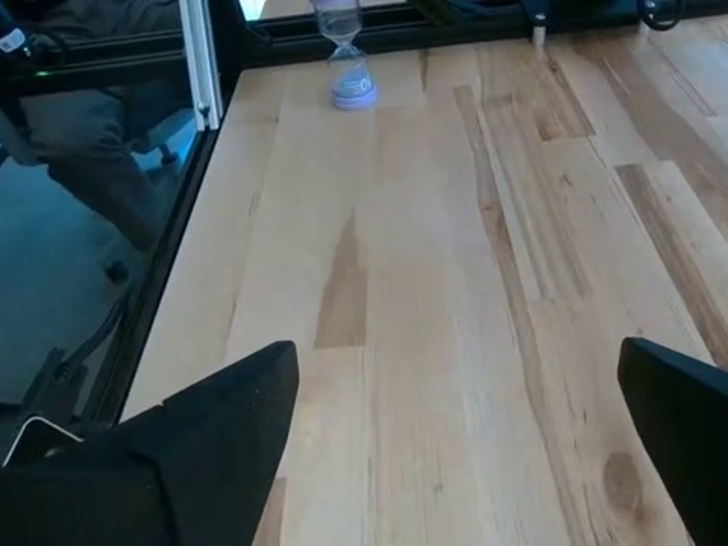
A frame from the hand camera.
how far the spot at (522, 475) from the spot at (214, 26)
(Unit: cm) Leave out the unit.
48.6
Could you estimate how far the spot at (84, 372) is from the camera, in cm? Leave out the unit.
27.5
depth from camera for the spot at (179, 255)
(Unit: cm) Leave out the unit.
35.5
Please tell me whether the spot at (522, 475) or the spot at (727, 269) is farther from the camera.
spot at (727, 269)
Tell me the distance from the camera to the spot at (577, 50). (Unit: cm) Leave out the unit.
45.4
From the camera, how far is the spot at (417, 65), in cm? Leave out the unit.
47.9
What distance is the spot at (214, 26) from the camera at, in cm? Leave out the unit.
49.6
